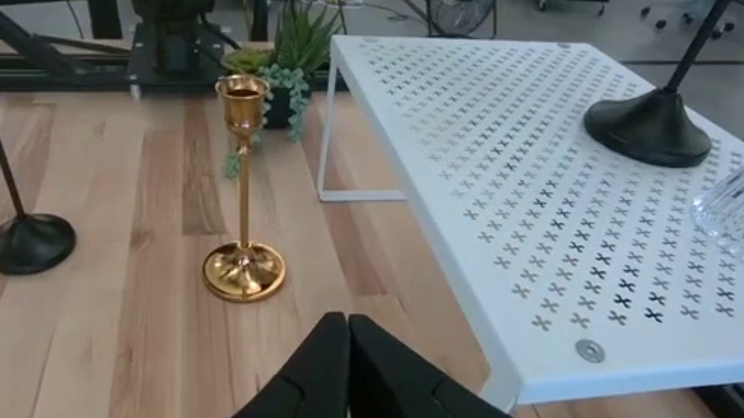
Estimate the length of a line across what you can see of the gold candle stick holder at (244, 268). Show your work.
True span ≈ 16.4 cm
Opposite edges: (244, 74), (244, 302)
Apparent span = 302 - 74 = 228 px
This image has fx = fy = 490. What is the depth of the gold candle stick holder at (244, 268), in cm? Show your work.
Distance = focal length * true span / apparent span = 490 * 16.4 / 228 = 35.2 cm
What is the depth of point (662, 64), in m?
3.189
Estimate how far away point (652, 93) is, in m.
0.282
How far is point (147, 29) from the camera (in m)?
0.668
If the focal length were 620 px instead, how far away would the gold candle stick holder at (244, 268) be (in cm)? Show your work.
Distance = focal length * true span / apparent span = 620 * 16.4 / 228 = 44.6 cm
